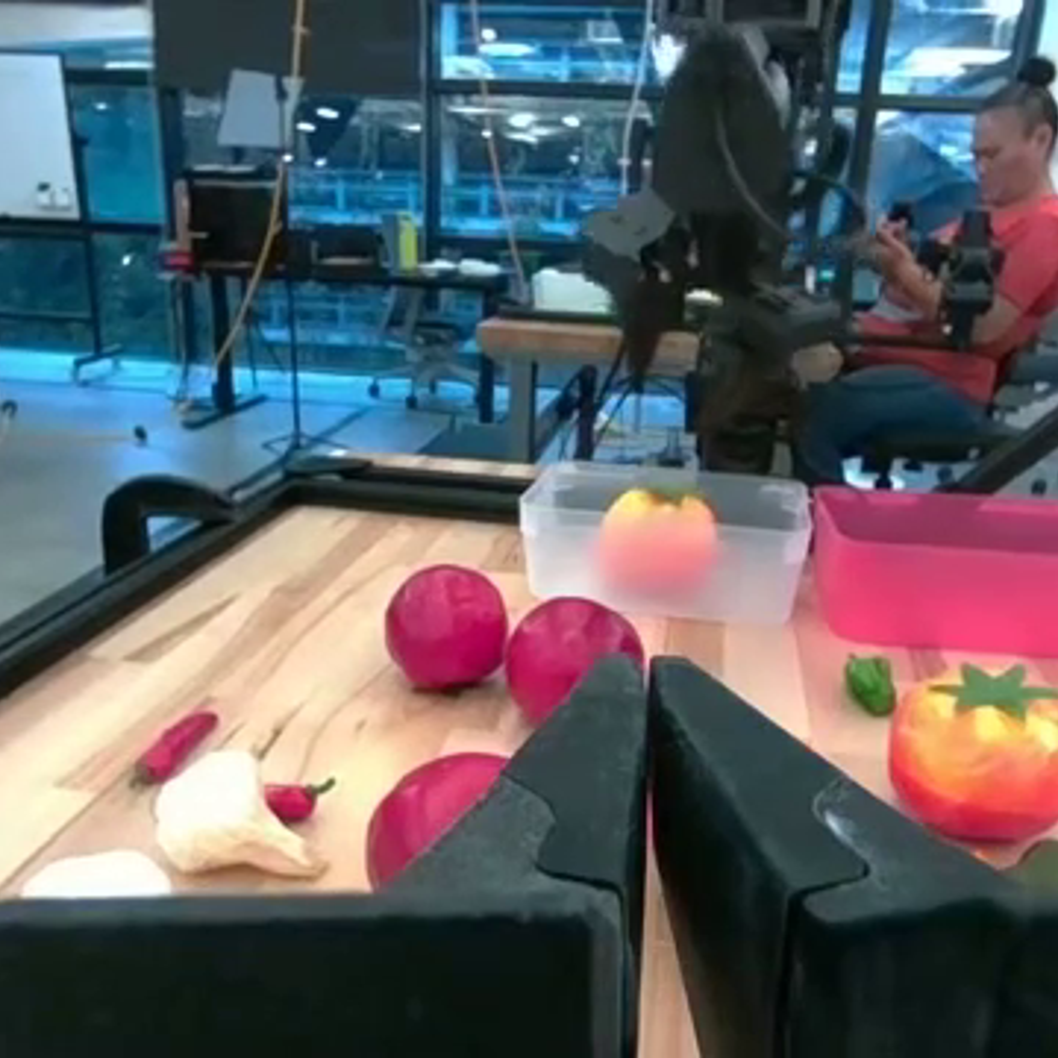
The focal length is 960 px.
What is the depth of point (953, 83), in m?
3.870
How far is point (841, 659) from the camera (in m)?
0.561
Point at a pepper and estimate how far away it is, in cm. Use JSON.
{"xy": [189, 730], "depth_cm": 44.2}
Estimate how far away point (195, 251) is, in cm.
365.2
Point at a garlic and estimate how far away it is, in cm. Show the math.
Position in the image: (216, 824)
Edges: (182, 868), (269, 809)
Size in the image = √((269 - 182)² + (868 - 809)²) = 105 px
Real size ≈ 3.7 cm
Distance from the camera = focal length · real size / size in the image = 960 · 3.7 / 105 = 33.8 cm
